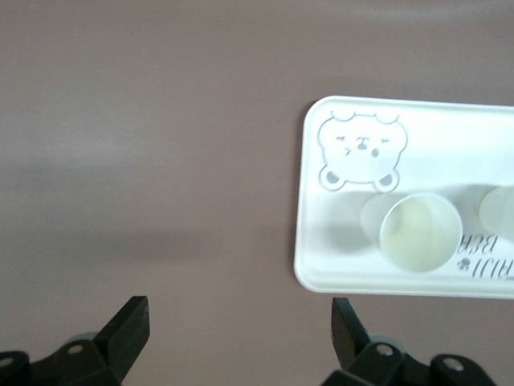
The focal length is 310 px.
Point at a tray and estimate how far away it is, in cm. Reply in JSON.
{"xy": [344, 258], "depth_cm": 36.8}
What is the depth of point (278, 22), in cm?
33.6
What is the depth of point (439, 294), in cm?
37.9
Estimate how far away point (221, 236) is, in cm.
36.3
